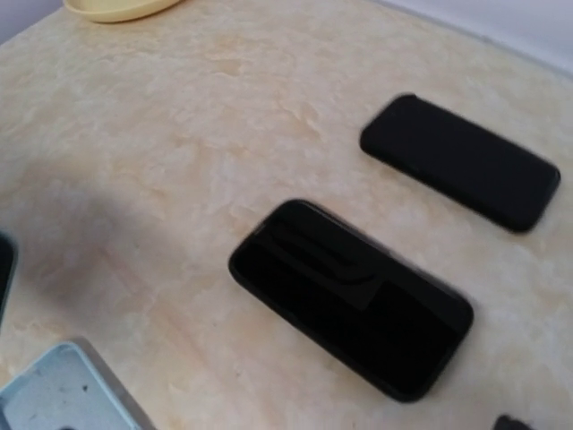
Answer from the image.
Compare the spot at pixel column 269, row 83 with the spot at pixel column 412, row 296: which one is closer to the camera? the spot at pixel column 412, row 296
the spot at pixel column 191, row 314 further from lens than the spot at pixel column 340, row 180 no
From the camera's point of view, is the spot at pixel column 329, row 387 more than 20 in away? no
Tell me if the spot at pixel column 517, row 315 is nearer to the camera than 5 in. no
Along the viewing direction, how far away is the spot at pixel column 52, row 30? Give it in inches. A rough figure will do. 22 in
I need the actual distance from the spot at pixel column 329, row 387 to the spot at pixel column 340, row 180, not the on-screen one. Give it in inches. A rough figure will do. 6 in
